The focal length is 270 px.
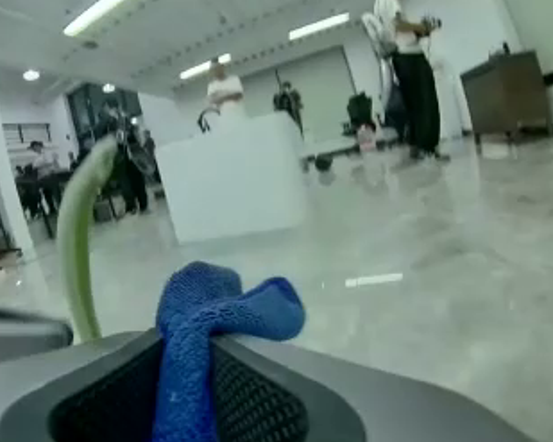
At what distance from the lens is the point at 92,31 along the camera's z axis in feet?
8.781

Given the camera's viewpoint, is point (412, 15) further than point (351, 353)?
Yes

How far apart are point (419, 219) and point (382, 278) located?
1.554 feet

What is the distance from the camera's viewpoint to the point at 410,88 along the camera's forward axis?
83.23 inches

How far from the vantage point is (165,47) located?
4.059 metres

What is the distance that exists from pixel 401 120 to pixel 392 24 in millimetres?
2967

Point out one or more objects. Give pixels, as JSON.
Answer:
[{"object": "blue cloth", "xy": [197, 353]}]

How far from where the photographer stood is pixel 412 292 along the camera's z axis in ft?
2.072

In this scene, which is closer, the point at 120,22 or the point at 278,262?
the point at 278,262

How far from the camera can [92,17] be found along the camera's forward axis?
207.5 centimetres

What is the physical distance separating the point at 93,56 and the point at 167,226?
3759 mm

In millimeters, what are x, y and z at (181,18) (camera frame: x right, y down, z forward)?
(-1282, -3159, 3361)

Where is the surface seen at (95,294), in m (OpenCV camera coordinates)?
(-0.695, 0.313, 0.897)

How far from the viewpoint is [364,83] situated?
5.560 metres

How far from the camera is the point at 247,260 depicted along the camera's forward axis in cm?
103.7

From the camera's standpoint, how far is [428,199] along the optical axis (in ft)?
4.238

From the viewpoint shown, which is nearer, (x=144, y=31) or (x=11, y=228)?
(x=11, y=228)

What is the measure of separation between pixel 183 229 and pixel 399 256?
107.3 cm
